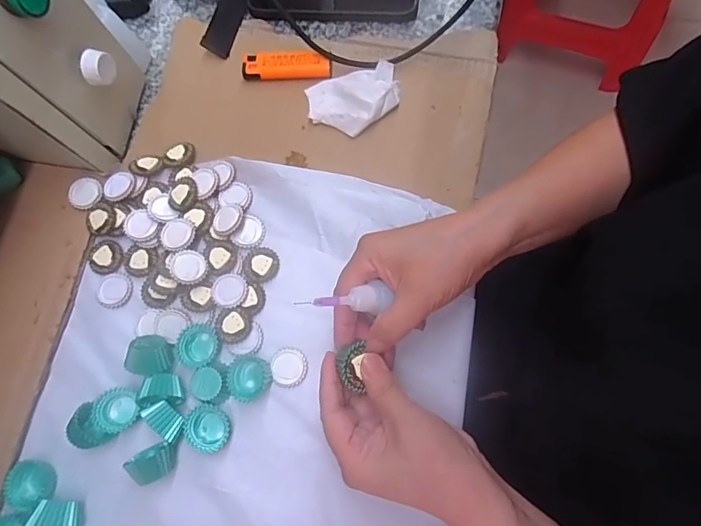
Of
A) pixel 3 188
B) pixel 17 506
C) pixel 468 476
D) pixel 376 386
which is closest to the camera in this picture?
pixel 468 476

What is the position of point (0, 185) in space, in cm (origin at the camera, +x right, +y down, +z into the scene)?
(-29.4, -6.5, 38.2)

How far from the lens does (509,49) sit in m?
1.161

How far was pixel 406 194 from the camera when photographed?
1.204 feet

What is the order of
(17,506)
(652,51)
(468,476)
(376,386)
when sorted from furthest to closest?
1. (652,51)
2. (17,506)
3. (376,386)
4. (468,476)

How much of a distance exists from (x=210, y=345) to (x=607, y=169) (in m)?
0.316

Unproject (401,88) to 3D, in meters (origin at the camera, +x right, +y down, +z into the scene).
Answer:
(0.045, -0.153, 0.401)

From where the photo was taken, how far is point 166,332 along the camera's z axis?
352 mm

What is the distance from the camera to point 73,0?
0.339 metres

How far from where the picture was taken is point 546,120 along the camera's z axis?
112.0cm

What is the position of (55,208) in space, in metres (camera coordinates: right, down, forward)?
(-0.251, -0.046, 0.387)

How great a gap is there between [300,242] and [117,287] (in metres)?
0.154

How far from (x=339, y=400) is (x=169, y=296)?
0.162 metres

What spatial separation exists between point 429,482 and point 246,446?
0.458 feet

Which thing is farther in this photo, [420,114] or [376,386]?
[420,114]

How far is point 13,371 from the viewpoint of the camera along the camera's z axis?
14.00 inches

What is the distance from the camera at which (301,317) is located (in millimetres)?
355

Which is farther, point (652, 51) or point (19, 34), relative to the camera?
point (652, 51)

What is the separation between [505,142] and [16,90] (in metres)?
0.898

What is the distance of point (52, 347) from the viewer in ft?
1.184

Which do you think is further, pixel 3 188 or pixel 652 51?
pixel 652 51

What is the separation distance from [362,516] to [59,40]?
405 mm

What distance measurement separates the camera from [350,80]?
1.309 ft
